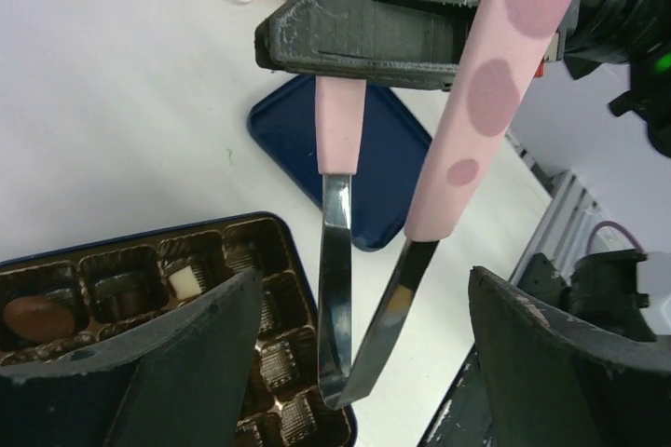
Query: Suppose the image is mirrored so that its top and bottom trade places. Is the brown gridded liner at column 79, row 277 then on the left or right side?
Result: left
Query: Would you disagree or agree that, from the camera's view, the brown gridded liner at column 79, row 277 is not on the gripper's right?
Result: agree
